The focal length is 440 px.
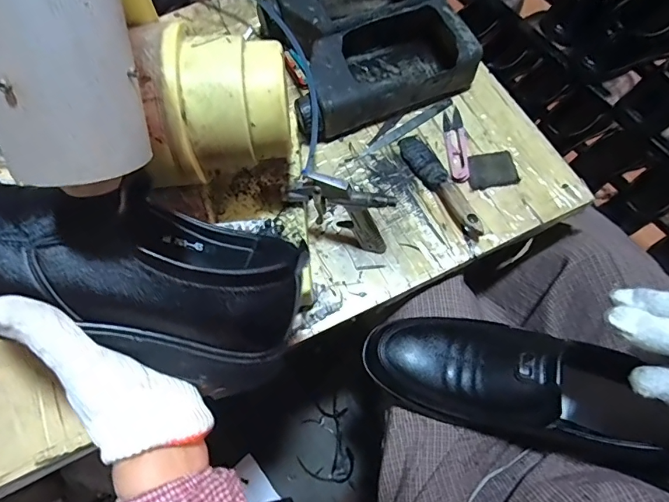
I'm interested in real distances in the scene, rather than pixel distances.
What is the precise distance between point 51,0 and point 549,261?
53.5 cm

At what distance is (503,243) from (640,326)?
202mm

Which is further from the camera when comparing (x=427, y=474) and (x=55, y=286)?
(x=427, y=474)

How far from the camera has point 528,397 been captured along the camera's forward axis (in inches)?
14.14

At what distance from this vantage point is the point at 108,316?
0.870 feet

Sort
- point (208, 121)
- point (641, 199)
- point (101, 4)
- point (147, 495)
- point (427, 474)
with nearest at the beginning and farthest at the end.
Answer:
point (101, 4)
point (147, 495)
point (208, 121)
point (427, 474)
point (641, 199)

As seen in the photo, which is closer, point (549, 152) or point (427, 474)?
point (427, 474)

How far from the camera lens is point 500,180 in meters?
0.503

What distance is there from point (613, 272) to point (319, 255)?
316mm

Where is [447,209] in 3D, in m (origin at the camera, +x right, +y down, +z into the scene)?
(0.127, -0.047, 0.501)

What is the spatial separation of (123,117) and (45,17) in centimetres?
4.7

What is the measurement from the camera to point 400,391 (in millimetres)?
414

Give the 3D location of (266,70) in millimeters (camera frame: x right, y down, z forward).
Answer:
(-50, -133, 323)

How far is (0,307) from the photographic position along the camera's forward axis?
228 mm

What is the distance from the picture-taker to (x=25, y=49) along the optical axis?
16.5 centimetres

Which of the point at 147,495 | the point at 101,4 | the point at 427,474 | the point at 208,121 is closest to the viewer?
the point at 101,4

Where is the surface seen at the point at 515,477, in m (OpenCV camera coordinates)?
(0.162, 0.203, 0.398)

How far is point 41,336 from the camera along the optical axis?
0.237 metres

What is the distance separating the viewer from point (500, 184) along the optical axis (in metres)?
0.505

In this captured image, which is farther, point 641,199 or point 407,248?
point 641,199

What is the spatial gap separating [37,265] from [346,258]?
0.296m

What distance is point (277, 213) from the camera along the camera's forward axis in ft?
1.449

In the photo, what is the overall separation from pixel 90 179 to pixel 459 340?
0.331 m
